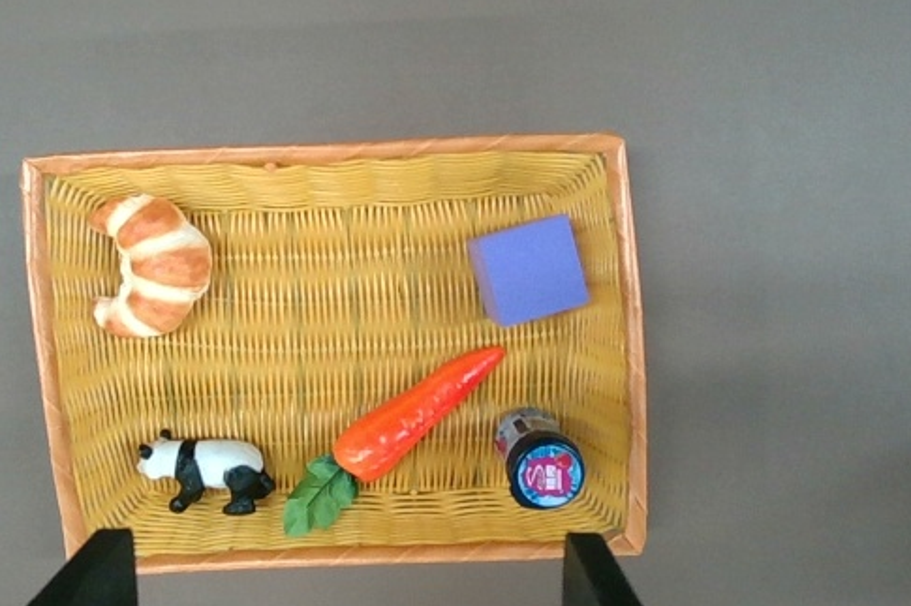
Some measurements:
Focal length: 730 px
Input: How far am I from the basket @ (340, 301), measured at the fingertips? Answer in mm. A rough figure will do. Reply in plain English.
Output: approx 379mm
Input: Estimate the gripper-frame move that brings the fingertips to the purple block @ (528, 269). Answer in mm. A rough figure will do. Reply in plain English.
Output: The move is 97mm to the right, 55mm up and 316mm forward.
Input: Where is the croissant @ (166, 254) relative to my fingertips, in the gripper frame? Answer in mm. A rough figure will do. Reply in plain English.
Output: The fingertips will meet the croissant @ (166, 254) after a gripper-frame move of 142mm to the left, 65mm up and 327mm forward.
